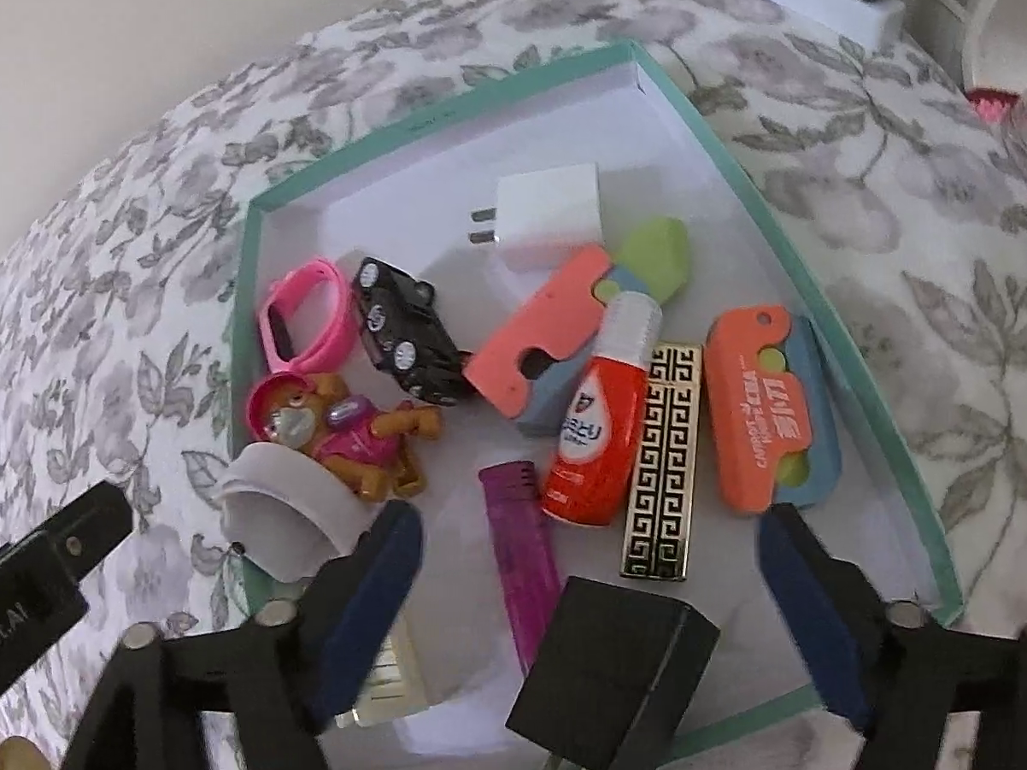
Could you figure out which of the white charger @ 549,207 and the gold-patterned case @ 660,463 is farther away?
white charger
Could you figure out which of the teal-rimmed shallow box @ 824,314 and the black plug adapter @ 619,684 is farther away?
teal-rimmed shallow box
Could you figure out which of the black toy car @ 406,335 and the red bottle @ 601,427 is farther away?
black toy car
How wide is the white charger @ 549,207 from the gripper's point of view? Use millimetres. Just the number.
45
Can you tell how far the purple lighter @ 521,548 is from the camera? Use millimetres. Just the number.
171
